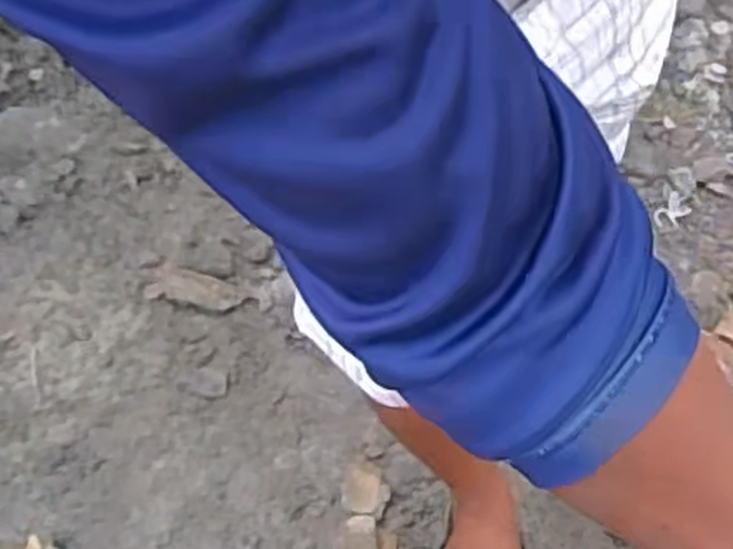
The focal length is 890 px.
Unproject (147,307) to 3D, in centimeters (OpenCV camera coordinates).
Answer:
(-30.4, 5.6, 136.8)

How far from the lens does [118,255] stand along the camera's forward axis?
1.44 metres

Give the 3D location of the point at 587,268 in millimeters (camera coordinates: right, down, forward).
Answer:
(71, -2, 280)

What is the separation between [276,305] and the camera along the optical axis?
1335mm

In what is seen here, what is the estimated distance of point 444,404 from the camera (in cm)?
28.9

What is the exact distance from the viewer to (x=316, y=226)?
24.6 cm

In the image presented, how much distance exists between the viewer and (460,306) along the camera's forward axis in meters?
0.27

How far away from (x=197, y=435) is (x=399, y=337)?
0.95 meters

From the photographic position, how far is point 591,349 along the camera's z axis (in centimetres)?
28.4

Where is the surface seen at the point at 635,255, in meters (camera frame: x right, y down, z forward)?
(0.092, -0.006, 0.295)

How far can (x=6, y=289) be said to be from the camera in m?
1.42

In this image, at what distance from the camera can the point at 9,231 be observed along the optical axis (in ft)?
4.87

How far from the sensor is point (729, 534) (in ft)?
1.01
